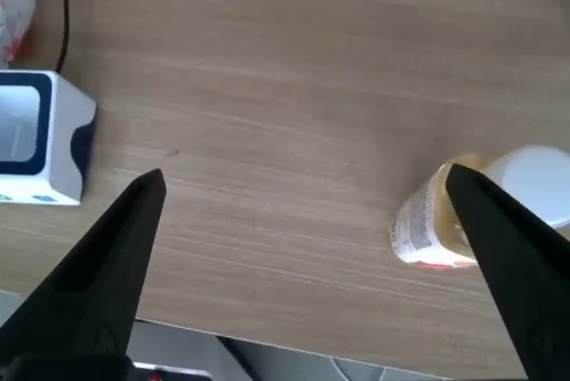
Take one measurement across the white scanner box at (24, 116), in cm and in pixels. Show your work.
Physical span ≈ 12.0 cm
Opposite edges: (16, 202), (29, 70)
Span in the image = sqrt((29 - 16)^2 + (202 - 70)^2) = 133 px
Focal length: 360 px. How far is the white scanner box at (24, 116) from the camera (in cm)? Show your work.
Distance = focal length * physical span / span in the image = 360 * 12.0 / 133 = 32.5 cm
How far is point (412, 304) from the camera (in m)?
0.329
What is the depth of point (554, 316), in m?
0.077
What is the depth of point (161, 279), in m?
0.336
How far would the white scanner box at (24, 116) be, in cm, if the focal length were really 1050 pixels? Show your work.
Distance = focal length * physical span / span in the image = 1050 * 12.0 / 133 = 94.7 cm
